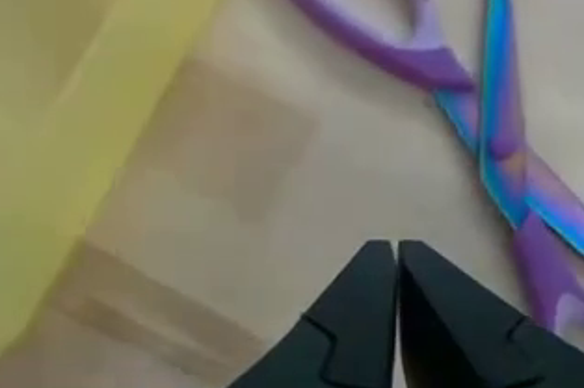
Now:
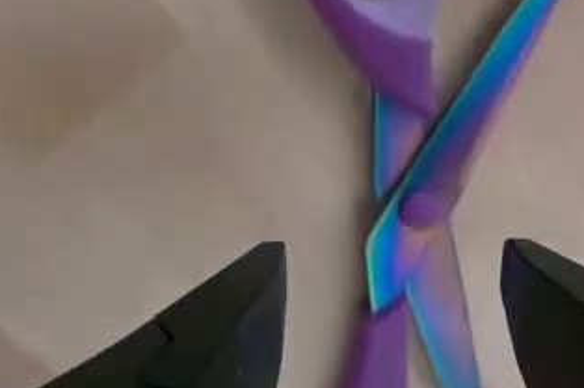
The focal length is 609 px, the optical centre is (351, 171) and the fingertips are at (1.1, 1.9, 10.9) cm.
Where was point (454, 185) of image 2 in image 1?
[517, 120]
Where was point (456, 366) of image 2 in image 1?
out of view
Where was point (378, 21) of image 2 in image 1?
[410, 49]
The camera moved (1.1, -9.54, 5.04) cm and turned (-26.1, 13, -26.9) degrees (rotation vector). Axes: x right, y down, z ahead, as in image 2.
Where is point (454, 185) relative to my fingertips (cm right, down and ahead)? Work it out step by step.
In image 1: (517, 120)
Lens distortion: small
Corrected for the turn = (517, 120) rotated by (26.1, -13, 26.9) degrees = (463, -113)
Parallax in y = -113 - 185 = -298 px
Pixels from centre = -113 - 171 = -284 px
Depth = (focal length · move down - pixels from centre · move ahead) / parallax = (609 · (-9.54) - (-284) · 5.04) / (-298) = (-5809.86 - (-1431.36)) / (-298) = -4378.5 / (-298) = 14.7 cm
Right of the camera = (x - centre x) · depth / focal length = (454 - 351) · 14.7 / 609 = 2.5 cm
Down from the camera = (y - centre y) · depth / focal length = (185 - 171) · 14.7 / 609 = 0.3 cm
Offset = (right, down, depth) - fingertips = (2.5, 0.3, 14.7) - (1.1, 1.9, 10.9) = (1.4, -1.6, 3.8) cm
Is that point where the fingertips would close? no
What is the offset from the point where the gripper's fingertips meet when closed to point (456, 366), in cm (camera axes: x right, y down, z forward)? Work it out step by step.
In image 1: out of view, so can't triangulate
Estimated depth ≈ 16.8 cm
Right of the camera = (x - centre x) · depth / focal length = (456 - 351) · 16.8 / 609 = 2.9 cm
Down from the camera = (y - centre y) · depth / focal length = (366 - 171) · 16.8 / 609 = 5.4 cm
Offset = (right, down, depth) - fingertips = (2.9, 5.4, 16.8) - (1.1, 1.9, 10.9) = (1.8, 3.5, 5.9) cm
Is that point where the fingertips would close? no
